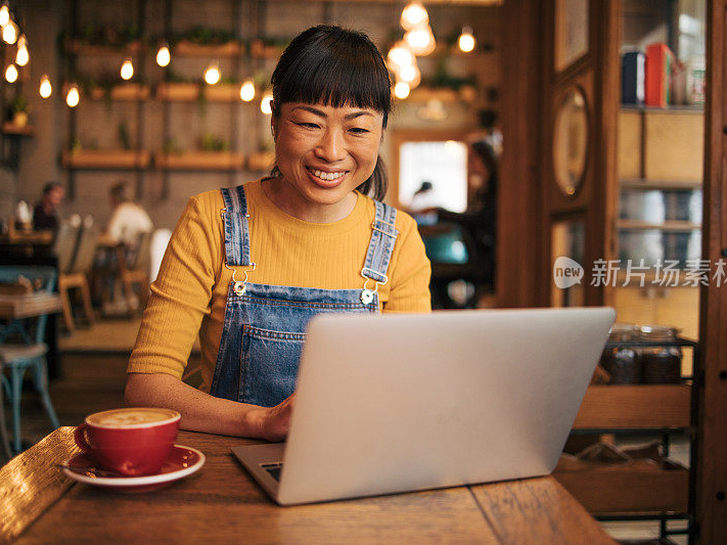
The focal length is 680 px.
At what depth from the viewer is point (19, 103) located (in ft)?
25.4

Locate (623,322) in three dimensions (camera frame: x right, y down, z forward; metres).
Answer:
(1.00, 0.19, 2.59)

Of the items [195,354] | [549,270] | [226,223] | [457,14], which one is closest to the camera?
[226,223]

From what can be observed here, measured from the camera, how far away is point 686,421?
1914 millimetres

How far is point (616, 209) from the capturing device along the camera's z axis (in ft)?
7.71

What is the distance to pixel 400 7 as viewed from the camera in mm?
8495

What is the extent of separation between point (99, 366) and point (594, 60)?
154 inches

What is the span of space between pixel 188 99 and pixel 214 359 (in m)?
7.86

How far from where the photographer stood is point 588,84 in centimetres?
255

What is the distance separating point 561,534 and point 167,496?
0.38m

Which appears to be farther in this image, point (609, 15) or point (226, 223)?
point (609, 15)

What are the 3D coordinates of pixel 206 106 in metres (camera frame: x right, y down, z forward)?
(-1.98, -2.08, 8.55)

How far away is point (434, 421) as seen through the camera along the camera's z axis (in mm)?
646

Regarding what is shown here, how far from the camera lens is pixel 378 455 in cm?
65

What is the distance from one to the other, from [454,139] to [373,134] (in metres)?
7.73

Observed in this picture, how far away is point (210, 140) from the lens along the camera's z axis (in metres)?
8.42

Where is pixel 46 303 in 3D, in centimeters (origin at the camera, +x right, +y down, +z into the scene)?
(-160, 15, 344)

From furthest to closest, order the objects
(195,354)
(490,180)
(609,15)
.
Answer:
(195,354), (490,180), (609,15)

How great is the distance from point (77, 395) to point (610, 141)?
3.27 metres

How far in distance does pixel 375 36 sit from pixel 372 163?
7789 millimetres

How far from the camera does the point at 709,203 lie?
1.78m

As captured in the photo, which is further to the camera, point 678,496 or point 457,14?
point 457,14

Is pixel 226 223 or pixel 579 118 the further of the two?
pixel 579 118
